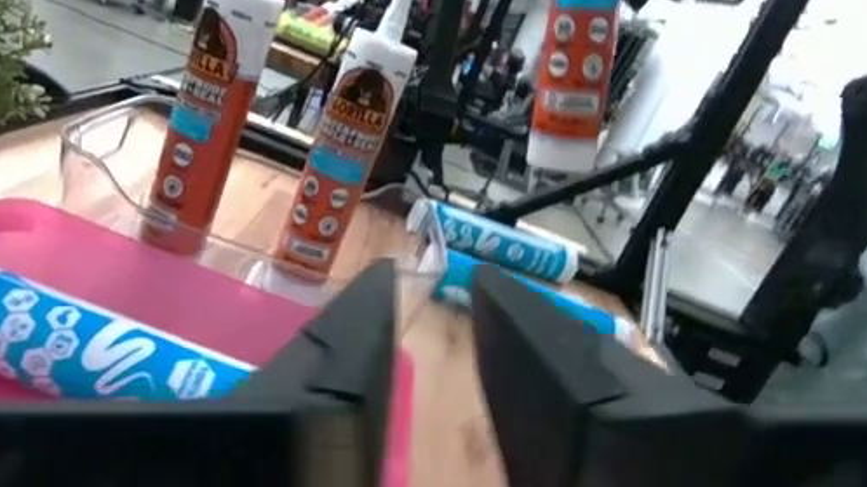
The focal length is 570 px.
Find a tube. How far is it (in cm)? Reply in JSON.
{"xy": [235, 30], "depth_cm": 36.2}
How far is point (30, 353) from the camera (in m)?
0.275
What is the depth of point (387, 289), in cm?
9.0
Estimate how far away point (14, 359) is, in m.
0.275
